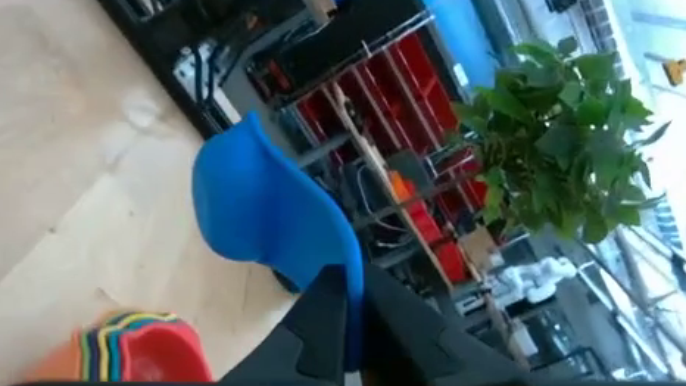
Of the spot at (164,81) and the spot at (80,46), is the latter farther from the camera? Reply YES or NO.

NO.

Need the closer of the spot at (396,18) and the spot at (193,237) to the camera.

The spot at (193,237).

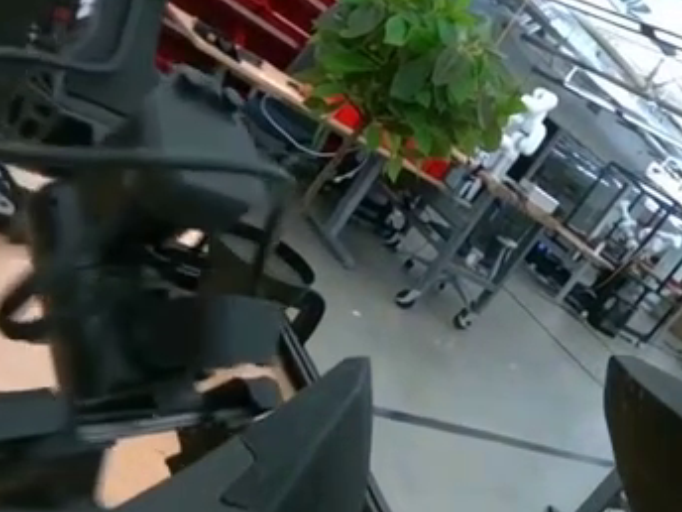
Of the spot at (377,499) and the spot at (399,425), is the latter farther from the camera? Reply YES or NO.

YES.

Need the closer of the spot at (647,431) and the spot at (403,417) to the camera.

The spot at (647,431).

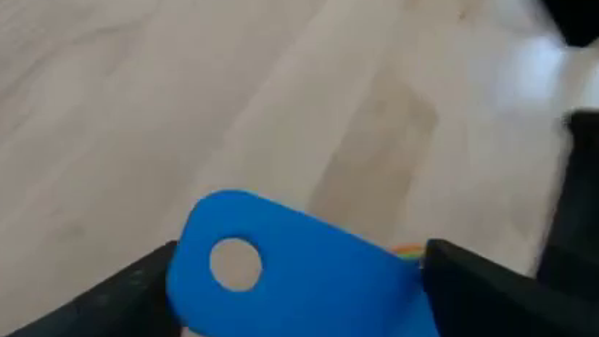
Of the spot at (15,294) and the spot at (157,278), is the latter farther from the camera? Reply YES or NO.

NO.

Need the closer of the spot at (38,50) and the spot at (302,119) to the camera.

The spot at (38,50).

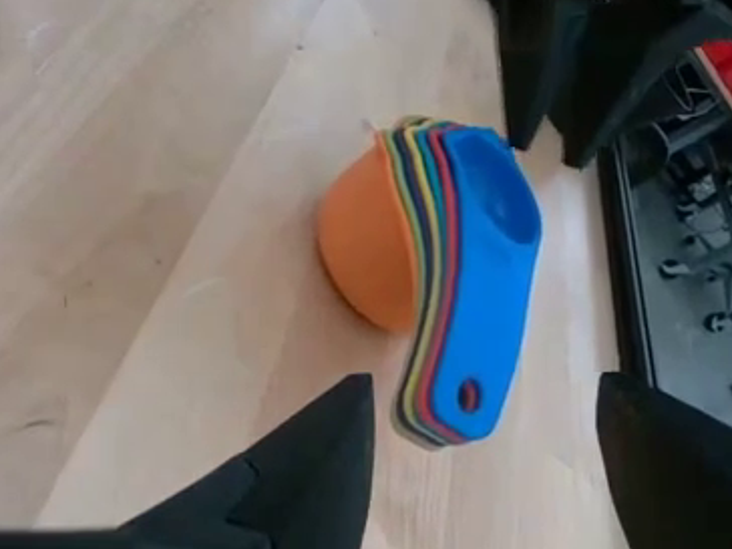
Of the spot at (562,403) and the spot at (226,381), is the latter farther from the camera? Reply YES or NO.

NO.

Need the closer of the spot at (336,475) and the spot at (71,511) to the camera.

The spot at (336,475).

